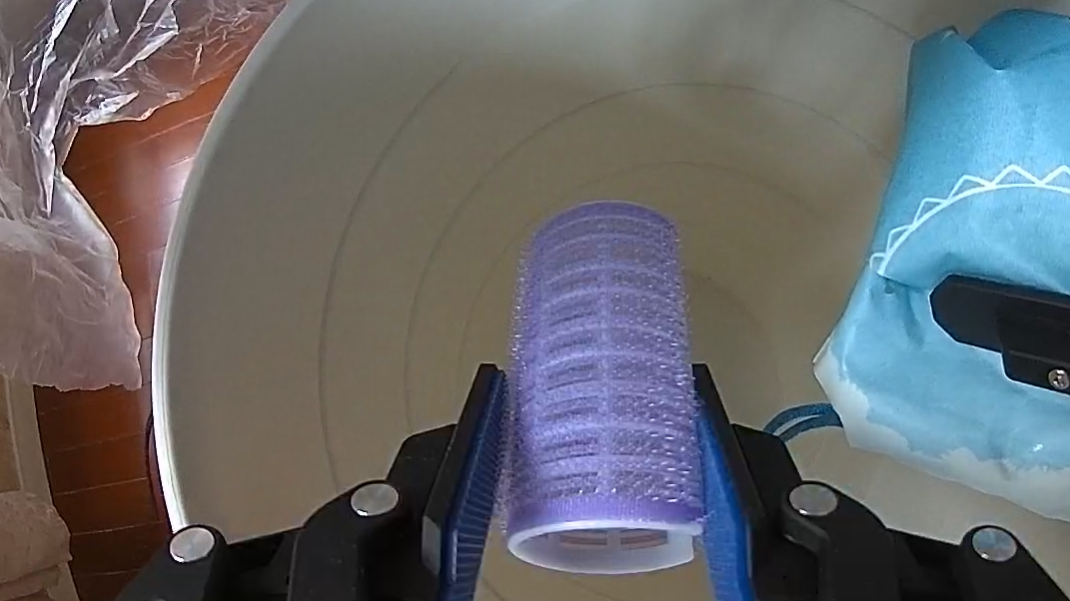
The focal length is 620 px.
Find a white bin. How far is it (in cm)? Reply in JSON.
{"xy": [276, 148], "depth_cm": 12.1}
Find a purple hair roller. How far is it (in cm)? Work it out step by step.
Pixel: (600, 369)
Opposite edges: (509, 388), (693, 388)
Size in the image = 693 - 509 = 184 px
Physical size: about 3.4 cm
Distance = focal length * physical size / size in the image = 620 * 3.4 / 184 = 11.5 cm
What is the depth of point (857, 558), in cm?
6.3
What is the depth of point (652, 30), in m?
0.184
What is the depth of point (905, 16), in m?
0.171
